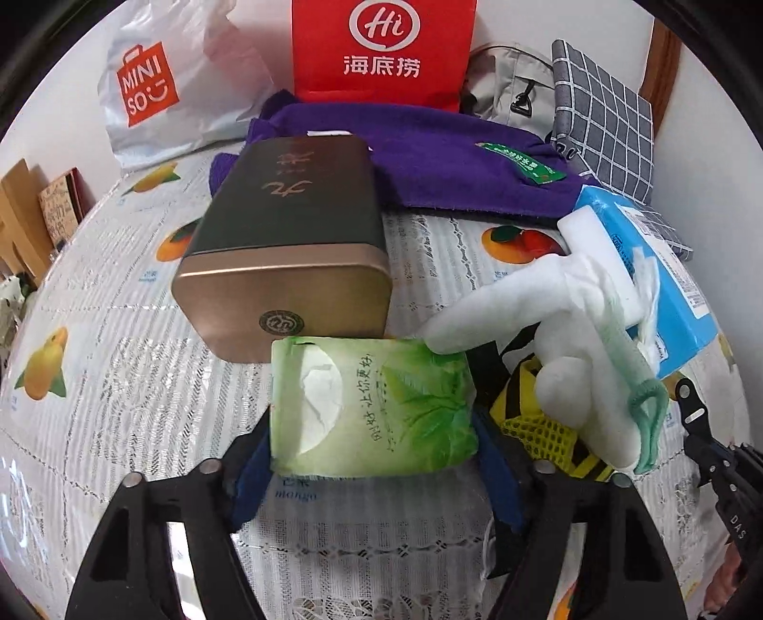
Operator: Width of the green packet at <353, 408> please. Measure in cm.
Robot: 4.7 cm
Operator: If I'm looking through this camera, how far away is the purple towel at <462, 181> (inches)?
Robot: 7.2 in
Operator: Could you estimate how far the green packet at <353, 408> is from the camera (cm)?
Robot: 9.4 cm
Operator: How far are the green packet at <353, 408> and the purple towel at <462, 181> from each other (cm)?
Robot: 17.1 cm
